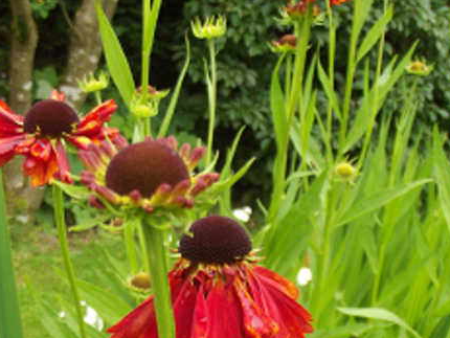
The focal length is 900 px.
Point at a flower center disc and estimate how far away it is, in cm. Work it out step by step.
Location: (144, 169)
Opposite edges: (105, 175), (184, 163)
Apparent size = √((184 − 105)² + (175 − 163)²) = 80 px
Real size ≈ 1.7 cm
Distance from the camera = focal length × real size / apparent size = 900 × 1.7 / 80 = 19.1 cm
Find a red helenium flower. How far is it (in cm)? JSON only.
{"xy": [222, 316], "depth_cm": 22.4}
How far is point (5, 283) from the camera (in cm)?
30.6
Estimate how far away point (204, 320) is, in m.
0.22
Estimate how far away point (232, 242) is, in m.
0.23
